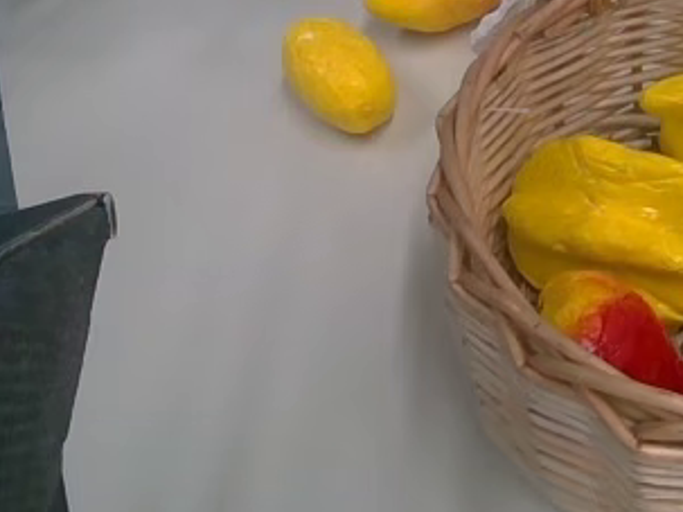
Distance, the surface at (657, 458) to the surface at (174, 483), in m? Leave out the unit. 0.18
Distance, the surface at (391, 100) to the surface at (183, 7), in m? Leave out the unit. 0.17
Distance, the surface at (300, 380) to the surface at (339, 1), in m? Leave out the unit. 0.23
Which is the far one, the surface at (339, 1) or the surface at (391, 100)? surface at (339, 1)
Next: depth of the surface at (183, 7) minus depth of the surface at (657, 458). (in m) Leave out the unit. 0.29
Which is closer to the camera if you compare the surface at (300, 380) and the surface at (93, 197)? surface at (93, 197)
How far off is the surface at (174, 483) from whoever took this picture, in m? Leave out the unit. 0.34
